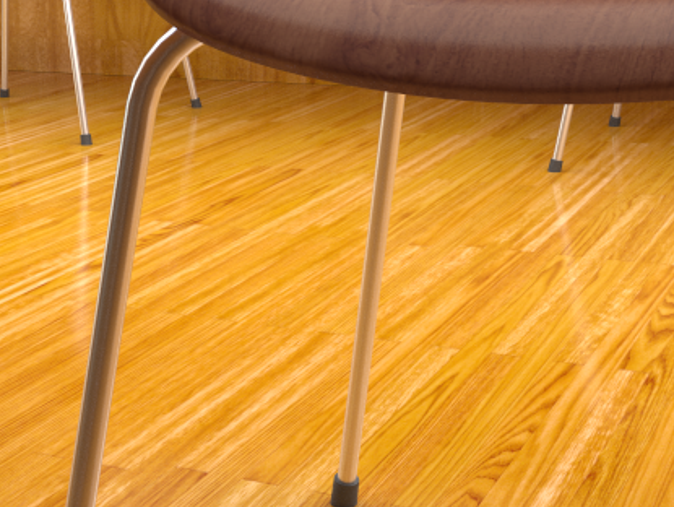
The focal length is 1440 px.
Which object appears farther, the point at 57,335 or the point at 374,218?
the point at 57,335

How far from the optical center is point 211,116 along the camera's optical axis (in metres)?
2.40

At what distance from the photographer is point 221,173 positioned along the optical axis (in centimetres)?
196

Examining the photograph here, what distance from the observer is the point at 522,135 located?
2.19 metres

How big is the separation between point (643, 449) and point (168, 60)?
0.60m

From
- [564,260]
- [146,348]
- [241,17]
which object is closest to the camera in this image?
[241,17]

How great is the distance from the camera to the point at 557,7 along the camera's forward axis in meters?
0.48

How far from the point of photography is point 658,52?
45cm

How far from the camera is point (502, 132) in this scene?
2218mm

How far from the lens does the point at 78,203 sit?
179cm

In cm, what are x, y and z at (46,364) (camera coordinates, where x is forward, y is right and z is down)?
(121, -25, 9)

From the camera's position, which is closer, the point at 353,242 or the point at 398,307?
the point at 398,307

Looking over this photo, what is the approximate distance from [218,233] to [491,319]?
43cm

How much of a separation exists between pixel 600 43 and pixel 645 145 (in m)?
1.68

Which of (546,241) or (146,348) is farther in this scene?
(546,241)

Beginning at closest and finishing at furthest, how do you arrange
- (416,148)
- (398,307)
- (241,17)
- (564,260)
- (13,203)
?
(241,17), (398,307), (564,260), (13,203), (416,148)

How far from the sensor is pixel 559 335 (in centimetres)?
128

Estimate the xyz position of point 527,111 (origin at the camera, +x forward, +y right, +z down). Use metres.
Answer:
(2.40, 0.31, -0.24)

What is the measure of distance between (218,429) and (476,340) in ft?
0.95

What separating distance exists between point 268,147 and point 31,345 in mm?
921

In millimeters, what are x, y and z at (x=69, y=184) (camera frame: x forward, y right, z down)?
(1899, -357, -92)

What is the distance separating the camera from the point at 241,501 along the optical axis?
95cm

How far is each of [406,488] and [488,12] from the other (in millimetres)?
540
